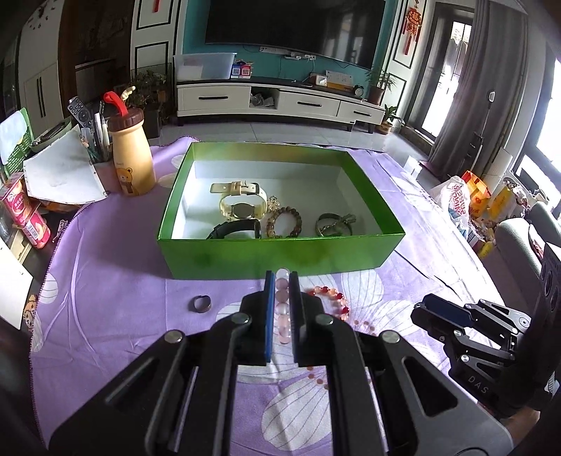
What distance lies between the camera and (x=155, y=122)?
1303 mm

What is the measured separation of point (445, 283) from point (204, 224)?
401mm

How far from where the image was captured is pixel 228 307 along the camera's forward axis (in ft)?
0.708

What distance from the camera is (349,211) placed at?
0.363 metres

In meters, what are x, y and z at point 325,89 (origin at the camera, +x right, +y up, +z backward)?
(0.418, 1.243, -1.717)

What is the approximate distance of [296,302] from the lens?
92mm

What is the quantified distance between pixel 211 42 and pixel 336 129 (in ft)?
4.856

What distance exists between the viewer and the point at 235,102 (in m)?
1.558

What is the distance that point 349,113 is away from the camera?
1867 millimetres

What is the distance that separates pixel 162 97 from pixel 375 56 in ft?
7.180

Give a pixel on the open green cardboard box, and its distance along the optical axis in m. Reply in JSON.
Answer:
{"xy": [281, 253], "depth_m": 0.214}

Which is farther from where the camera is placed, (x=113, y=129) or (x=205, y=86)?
(x=205, y=86)

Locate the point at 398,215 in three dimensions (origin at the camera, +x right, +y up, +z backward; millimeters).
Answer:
(234, 14, -385)

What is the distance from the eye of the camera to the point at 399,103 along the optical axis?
84.71 inches

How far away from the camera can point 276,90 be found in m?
1.601

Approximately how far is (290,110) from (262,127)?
31.1 cm

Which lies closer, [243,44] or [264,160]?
[264,160]

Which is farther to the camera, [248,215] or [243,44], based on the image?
[243,44]
